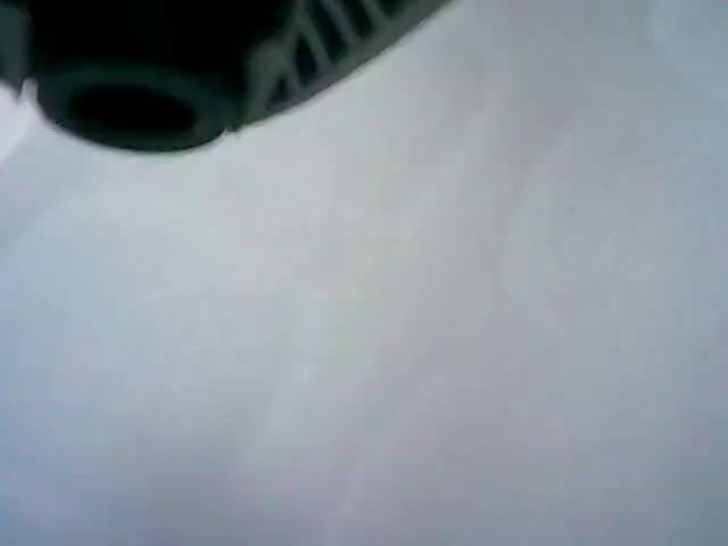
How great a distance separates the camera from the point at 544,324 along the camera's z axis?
22.5 centimetres

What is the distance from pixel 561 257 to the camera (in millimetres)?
215

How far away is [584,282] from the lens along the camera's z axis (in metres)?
0.218

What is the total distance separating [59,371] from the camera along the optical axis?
0.756 feet

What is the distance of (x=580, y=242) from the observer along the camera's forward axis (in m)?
0.213

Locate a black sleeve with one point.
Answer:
(132, 108)

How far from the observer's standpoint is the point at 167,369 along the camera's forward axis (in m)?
0.231

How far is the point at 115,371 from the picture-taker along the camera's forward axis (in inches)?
9.09

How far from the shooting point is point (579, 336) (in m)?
0.226
